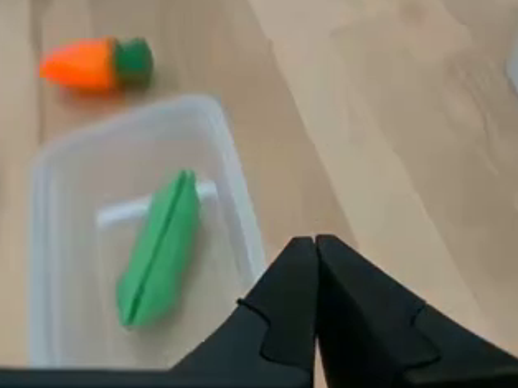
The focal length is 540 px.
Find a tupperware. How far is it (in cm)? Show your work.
Location: (88, 288)
Edges: (32, 231), (258, 231)
Size in pixels = 258 − 32 = 226 px
Real size ≈ 12.5 cm
Distance from the camera = focal length × real size / size in pixels = 540 × 12.5 / 226 = 29.9 cm
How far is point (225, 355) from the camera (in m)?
0.06
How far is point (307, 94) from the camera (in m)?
0.37
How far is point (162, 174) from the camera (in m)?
0.35
